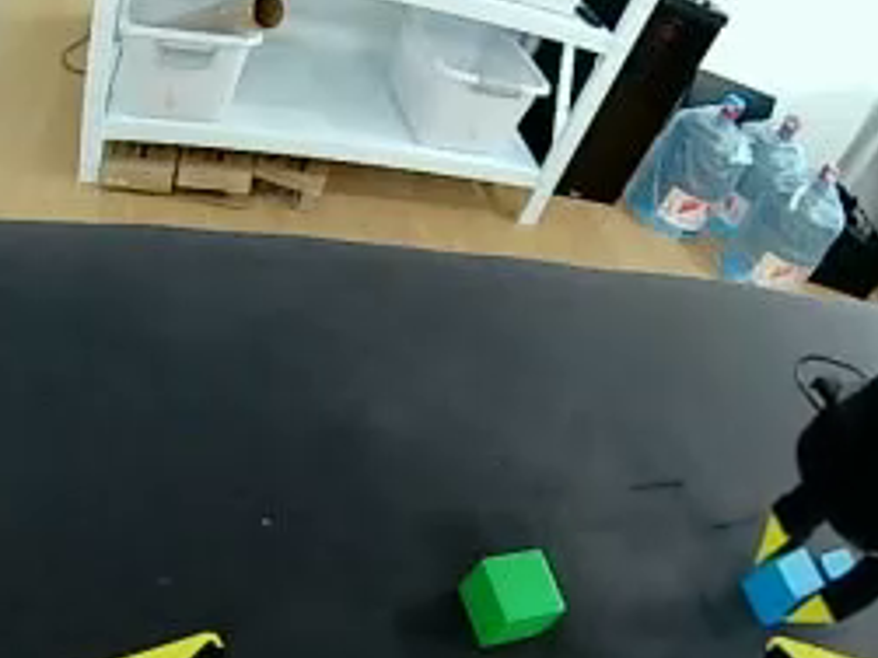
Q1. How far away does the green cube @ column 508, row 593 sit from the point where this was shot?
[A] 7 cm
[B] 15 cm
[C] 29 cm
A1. C

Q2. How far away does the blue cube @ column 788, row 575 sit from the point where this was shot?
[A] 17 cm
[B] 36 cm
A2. B

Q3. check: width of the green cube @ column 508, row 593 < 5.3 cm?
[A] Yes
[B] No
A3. A

